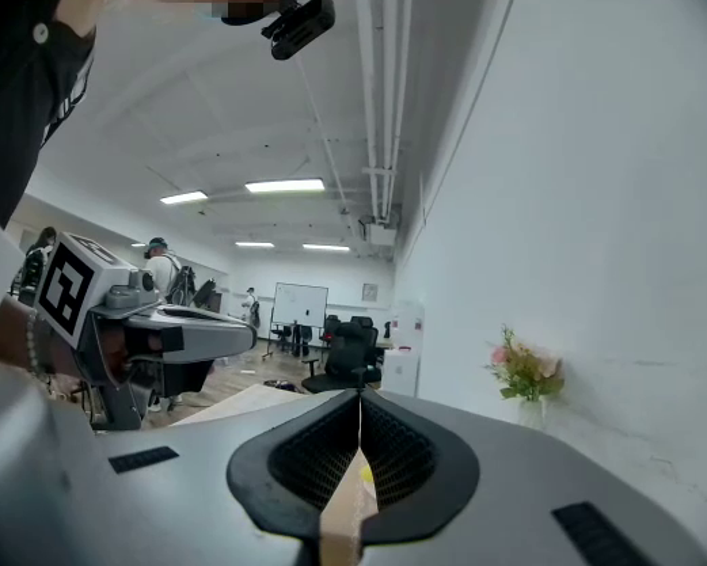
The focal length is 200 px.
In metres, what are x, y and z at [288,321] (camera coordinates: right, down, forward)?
(-1.435, 0.830, 4.368)

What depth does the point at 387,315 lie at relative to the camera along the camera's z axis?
4956 mm

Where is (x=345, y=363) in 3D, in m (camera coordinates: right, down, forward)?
(-0.095, 0.882, 2.163)

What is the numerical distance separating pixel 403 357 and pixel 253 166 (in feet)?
12.966

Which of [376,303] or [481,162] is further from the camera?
[376,303]

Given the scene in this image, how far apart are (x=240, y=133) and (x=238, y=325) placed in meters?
3.701

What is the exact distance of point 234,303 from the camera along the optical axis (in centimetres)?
499.5

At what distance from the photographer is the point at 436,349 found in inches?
49.39

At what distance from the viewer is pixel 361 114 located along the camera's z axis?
2.173 meters

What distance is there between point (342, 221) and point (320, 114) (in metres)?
2.743

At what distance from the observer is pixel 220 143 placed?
269.9 centimetres

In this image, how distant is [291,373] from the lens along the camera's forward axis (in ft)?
11.180

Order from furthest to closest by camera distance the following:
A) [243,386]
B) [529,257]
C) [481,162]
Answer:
[243,386], [481,162], [529,257]

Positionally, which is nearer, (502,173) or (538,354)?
(538,354)

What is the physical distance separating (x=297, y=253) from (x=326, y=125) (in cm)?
325.7

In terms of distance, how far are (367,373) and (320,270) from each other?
10.716 feet

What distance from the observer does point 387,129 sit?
1565 millimetres

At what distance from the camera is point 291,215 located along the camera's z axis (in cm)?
471.6

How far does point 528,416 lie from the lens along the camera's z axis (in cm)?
28.8

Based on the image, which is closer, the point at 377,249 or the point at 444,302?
the point at 444,302

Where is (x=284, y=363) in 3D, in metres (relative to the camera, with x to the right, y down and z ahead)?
(-1.466, 1.673, 4.039)

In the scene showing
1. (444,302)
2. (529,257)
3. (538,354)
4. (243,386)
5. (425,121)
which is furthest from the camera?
(243,386)

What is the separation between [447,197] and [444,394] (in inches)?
48.94
